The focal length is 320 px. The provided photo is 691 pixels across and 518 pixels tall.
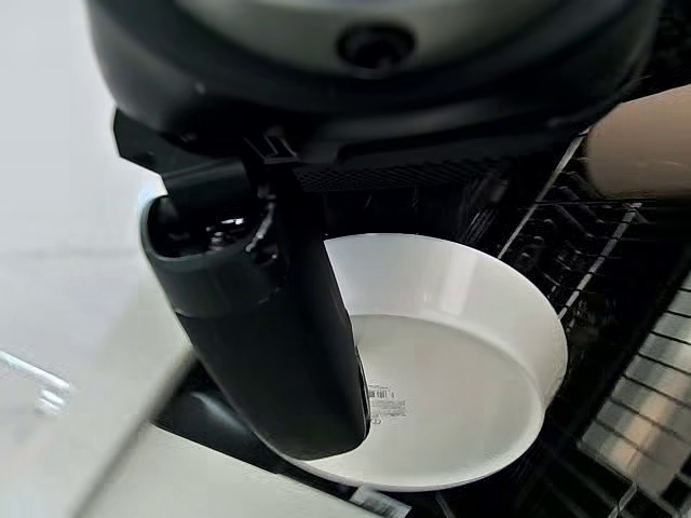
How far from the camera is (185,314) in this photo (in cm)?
6.1

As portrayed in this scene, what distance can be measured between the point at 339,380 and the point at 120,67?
2.71 inches

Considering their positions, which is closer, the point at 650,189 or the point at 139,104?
the point at 139,104

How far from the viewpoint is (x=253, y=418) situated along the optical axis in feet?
0.262

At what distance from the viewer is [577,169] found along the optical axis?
288mm

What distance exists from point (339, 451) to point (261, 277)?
0.063 metres

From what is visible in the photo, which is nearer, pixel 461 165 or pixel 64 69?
pixel 461 165

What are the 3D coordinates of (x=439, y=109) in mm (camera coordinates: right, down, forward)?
(14, -23, 47)

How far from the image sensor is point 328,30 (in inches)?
1.52

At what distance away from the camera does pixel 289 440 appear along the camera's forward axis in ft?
0.279

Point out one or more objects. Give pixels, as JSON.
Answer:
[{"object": "round white plate", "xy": [454, 367]}]

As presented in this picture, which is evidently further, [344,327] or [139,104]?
[344,327]

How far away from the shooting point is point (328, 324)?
2.73 inches

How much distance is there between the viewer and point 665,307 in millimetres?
311

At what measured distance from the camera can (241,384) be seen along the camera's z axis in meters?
0.073

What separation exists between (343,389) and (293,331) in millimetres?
23

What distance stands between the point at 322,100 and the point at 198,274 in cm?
3.4

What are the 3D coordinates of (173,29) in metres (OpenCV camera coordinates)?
(-0.021, -0.030, 0.040)
